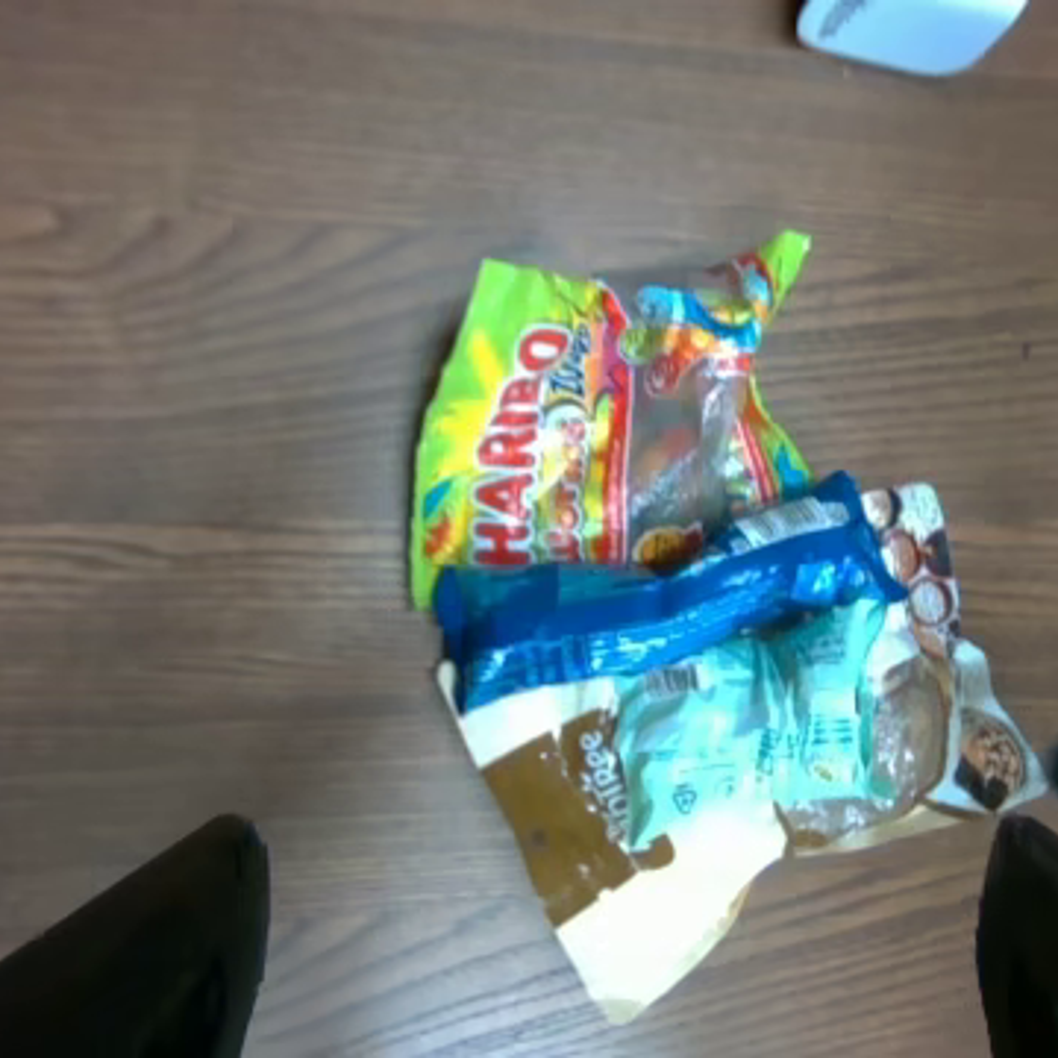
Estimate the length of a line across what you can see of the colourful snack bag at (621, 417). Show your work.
True size: about 14.5 cm
Opposite edges: (420, 438), (762, 404)
Size in the image = sqrt((762 - 420)^2 + (438 - 404)^2) = 344 px
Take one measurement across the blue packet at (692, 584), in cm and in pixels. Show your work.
True size: about 17.7 cm
Opposite edges: (444, 646), (874, 539)
Size in the image = sqrt((874 - 444)^2 + (646 - 539)^2) = 443 px
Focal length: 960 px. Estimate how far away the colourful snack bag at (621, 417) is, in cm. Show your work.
Depth = focal length * true size / size in the image = 960 * 14.5 / 344 = 40.5 cm
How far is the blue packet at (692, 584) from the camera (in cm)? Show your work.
Depth = focal length * true size / size in the image = 960 * 17.7 / 443 = 38.4 cm
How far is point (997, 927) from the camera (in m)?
0.093
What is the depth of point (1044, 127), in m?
0.466
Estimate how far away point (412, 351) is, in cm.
39.8
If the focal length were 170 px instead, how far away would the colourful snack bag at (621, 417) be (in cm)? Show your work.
Depth = focal length * true size / size in the image = 170 * 14.5 / 344 = 7.2 cm
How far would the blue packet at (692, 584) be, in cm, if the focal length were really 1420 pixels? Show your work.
Depth = focal length * true size / size in the image = 1420 * 17.7 / 443 = 56.7 cm
